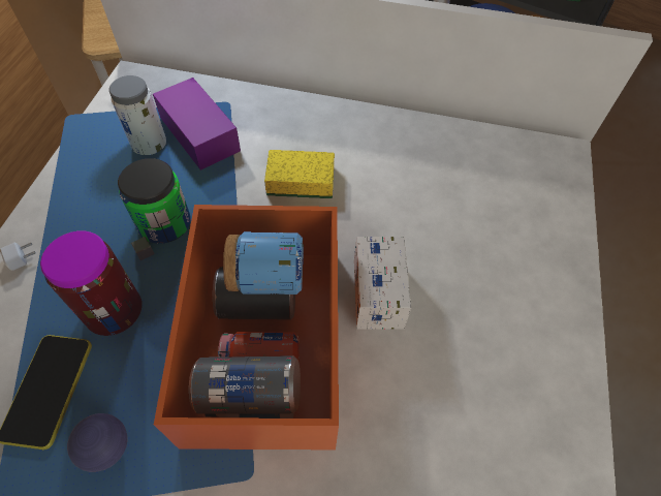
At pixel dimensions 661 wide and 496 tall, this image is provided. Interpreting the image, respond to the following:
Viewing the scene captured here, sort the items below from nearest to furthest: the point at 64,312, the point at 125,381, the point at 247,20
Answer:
the point at 125,381, the point at 64,312, the point at 247,20

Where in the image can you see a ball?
[97,442]

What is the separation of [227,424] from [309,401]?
0.157m

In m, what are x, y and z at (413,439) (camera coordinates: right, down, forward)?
(0.108, 0.249, 0.666)

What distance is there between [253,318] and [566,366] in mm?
448

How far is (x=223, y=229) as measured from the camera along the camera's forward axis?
75.5cm

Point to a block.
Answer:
(143, 248)

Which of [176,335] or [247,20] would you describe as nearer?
[176,335]

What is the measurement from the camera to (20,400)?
67.4cm

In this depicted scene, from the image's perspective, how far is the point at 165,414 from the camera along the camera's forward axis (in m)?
0.571

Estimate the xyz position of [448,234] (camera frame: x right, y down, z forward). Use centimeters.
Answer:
(19.5, -2.3, 84.6)

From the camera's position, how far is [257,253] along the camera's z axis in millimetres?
632

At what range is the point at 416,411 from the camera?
68.6 centimetres

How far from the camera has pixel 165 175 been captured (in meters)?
0.751

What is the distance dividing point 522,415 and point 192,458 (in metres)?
0.435

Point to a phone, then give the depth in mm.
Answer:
(44, 393), 680 mm

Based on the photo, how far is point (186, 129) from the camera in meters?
0.882

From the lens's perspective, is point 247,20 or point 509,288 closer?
point 509,288

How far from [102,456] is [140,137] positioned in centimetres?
52.2

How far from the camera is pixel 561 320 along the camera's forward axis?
0.764 metres

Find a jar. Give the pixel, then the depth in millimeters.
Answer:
(154, 200), 737 millimeters
